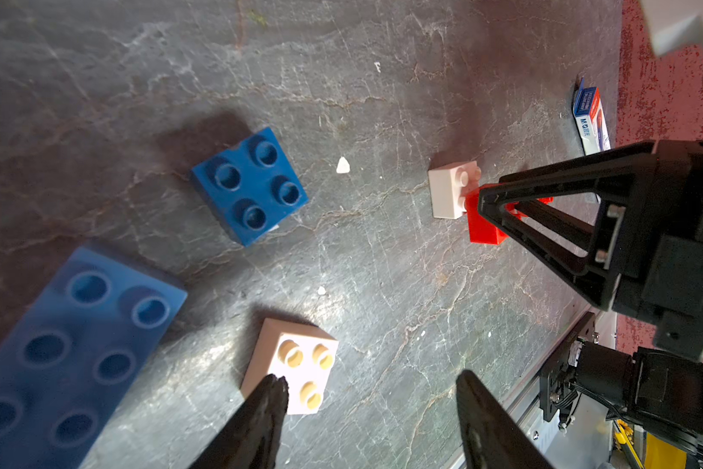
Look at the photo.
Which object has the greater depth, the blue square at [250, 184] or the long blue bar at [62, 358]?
The blue square is farther.
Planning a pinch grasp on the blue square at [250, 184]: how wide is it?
Around 3.3 centimetres, I'd say.
